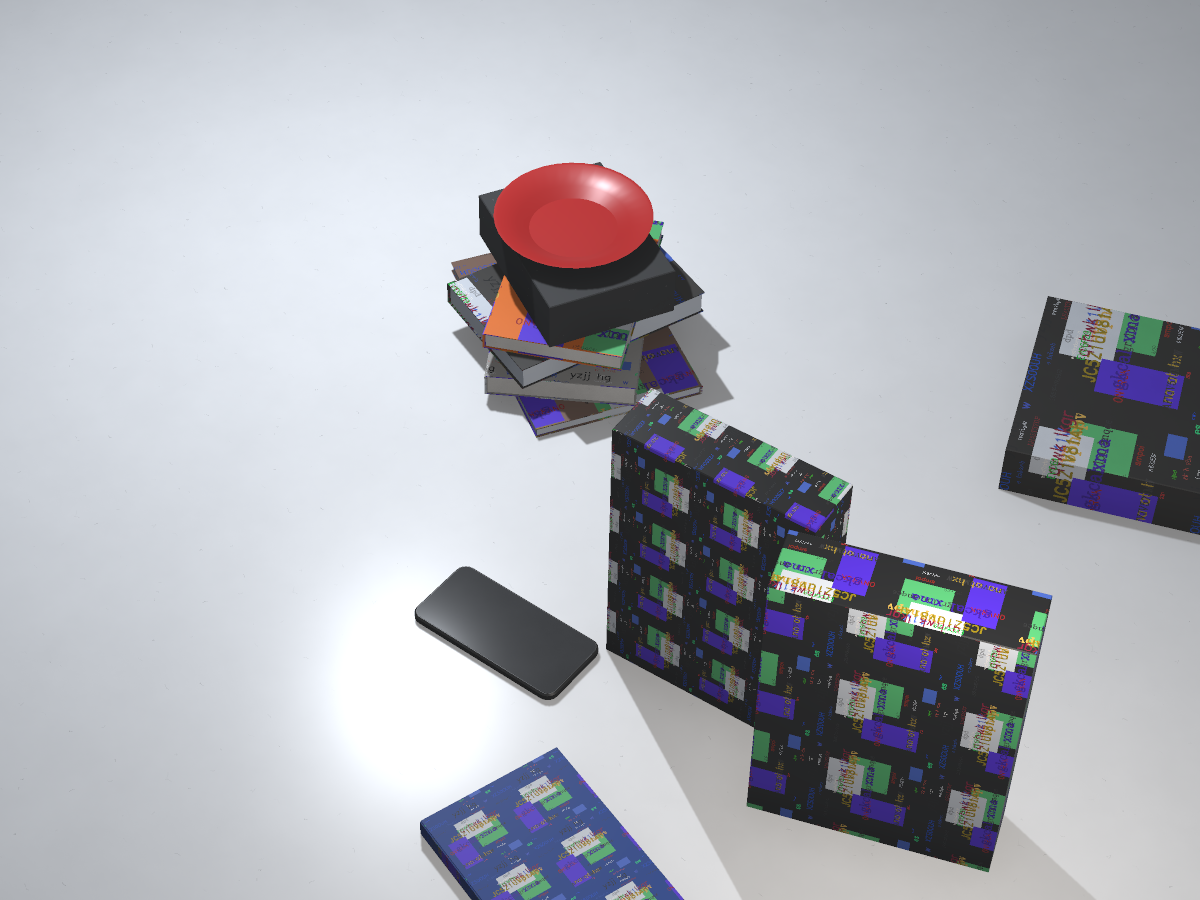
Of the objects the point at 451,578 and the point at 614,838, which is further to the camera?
the point at 451,578

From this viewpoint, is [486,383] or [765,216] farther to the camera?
[765,216]

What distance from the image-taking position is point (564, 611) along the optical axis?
7.055ft

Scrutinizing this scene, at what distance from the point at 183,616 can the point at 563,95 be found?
2.523 ft

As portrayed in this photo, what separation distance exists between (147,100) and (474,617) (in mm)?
779

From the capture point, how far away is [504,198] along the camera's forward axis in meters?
2.30

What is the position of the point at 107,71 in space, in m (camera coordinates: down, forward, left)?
(-0.393, 2.644, 0.511)

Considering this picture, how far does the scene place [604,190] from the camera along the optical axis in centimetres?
232.0

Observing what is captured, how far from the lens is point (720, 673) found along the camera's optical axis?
2.05 metres

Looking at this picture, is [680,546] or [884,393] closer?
[680,546]

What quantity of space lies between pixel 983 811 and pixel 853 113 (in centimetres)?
92.9

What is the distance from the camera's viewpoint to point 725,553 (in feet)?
6.38

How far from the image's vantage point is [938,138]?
259.0 centimetres

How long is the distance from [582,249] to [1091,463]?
485 millimetres

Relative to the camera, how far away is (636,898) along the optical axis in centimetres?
193.4

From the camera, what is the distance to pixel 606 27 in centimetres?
270.9

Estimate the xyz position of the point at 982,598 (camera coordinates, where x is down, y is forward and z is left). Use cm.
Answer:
(10.6, 181.6, -27.3)
